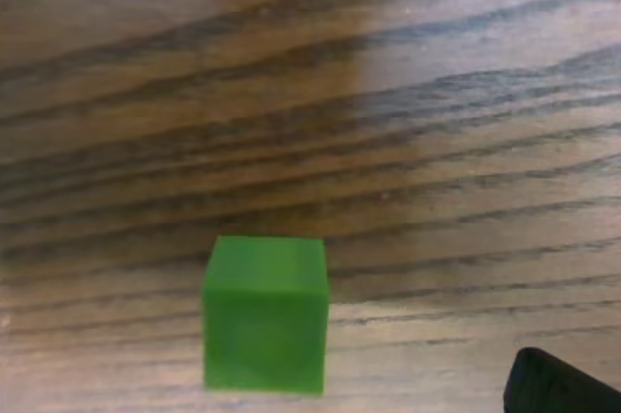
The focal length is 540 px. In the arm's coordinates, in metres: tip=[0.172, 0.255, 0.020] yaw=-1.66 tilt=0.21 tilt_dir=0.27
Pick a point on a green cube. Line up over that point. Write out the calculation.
Green cube: at (265, 313)
Where the gripper would land: (251, 344)
Error right in the picture ≈ 0.002 m
Error up in the picture ≈ 0.007 m
Picture right, in the arm's axes = (cos(yaw), sin(yaw)) = (cos(-1.66), sin(-1.66)) = (-0.089, -0.996)
Picture up, in the arm's axes = (-sin(yaw), cos(yaw)) = (0.996, -0.089)
Move = error right × picture right + error up × picture up = 0.002 × (-0.089, -0.996) + 0.007 × (0.996, -0.089) = (0.007, -0.003) m
Goal = tip + move = (0.172, 0.255) + (0.007, -0.003) = (0.179, 0.252) m
Length of the move = √(0.007² + (-0.003)²) = 0.008 m
Lined up to begin with (within 0.02 m)? 0.008 < 0.02, so yes
